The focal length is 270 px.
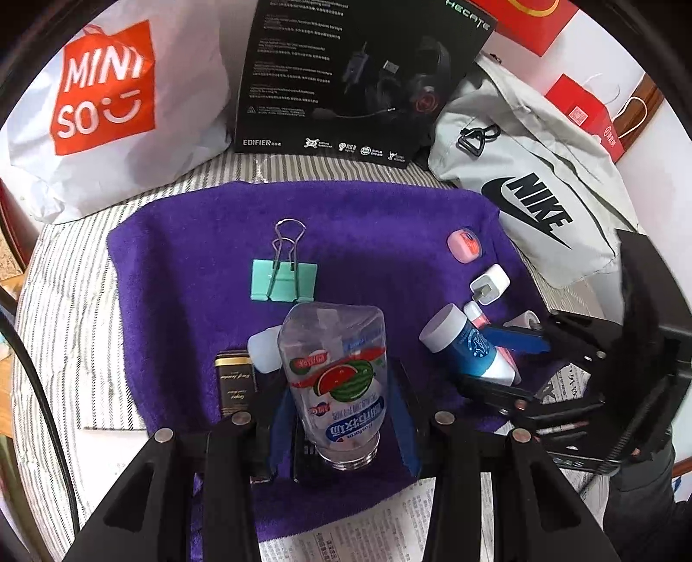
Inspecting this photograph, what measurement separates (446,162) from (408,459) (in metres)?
0.324

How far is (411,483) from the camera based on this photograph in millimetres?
113

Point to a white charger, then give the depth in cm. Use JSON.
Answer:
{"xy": [490, 285], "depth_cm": 21.2}

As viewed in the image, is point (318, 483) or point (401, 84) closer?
point (318, 483)

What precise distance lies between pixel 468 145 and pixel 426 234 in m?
0.136

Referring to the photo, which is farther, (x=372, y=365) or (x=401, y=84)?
(x=401, y=84)

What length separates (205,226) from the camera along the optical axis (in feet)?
0.520

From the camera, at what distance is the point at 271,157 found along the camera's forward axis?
242 millimetres

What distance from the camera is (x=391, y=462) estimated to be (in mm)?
144

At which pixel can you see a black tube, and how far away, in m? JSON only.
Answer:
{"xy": [234, 381], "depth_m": 0.132}

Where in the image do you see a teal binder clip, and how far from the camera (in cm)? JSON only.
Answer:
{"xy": [283, 279], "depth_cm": 16.3}

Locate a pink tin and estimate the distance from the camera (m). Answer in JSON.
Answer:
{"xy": [464, 245], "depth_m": 0.231}

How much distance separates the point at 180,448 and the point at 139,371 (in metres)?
0.060

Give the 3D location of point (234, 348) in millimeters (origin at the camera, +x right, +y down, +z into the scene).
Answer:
(-65, 29, 149)

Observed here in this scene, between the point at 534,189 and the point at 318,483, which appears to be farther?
the point at 534,189

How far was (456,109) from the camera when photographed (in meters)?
0.232

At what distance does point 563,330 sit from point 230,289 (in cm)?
25.5

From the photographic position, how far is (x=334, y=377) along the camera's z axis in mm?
92

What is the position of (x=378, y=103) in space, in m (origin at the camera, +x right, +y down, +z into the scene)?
(0.036, -0.194, 0.208)

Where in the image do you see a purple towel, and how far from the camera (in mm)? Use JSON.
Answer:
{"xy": [368, 216], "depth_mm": 219}

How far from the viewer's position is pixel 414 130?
0.806 feet

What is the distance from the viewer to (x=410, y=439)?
76 mm

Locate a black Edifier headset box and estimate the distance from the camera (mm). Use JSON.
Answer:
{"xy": [359, 74], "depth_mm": 174}
